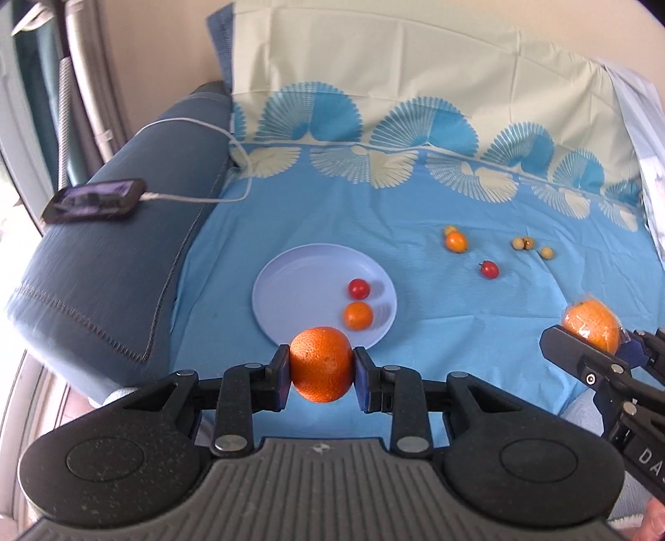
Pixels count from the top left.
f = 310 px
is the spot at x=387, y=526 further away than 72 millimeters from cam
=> Nope.
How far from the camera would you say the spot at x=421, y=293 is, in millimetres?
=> Estimated at 457 millimeters.
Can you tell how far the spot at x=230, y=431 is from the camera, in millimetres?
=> Around 65 millimeters.
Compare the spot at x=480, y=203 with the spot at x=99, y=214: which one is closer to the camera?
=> The spot at x=99, y=214 is the nearer one.
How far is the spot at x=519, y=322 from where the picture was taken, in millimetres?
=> I'd estimate 416 millimeters.
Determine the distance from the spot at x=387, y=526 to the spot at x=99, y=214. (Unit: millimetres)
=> I'd say 414 millimeters.
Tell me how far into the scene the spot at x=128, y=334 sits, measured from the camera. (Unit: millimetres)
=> Approximately 297 millimeters.
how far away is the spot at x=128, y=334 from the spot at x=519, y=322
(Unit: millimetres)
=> ~545 millimeters
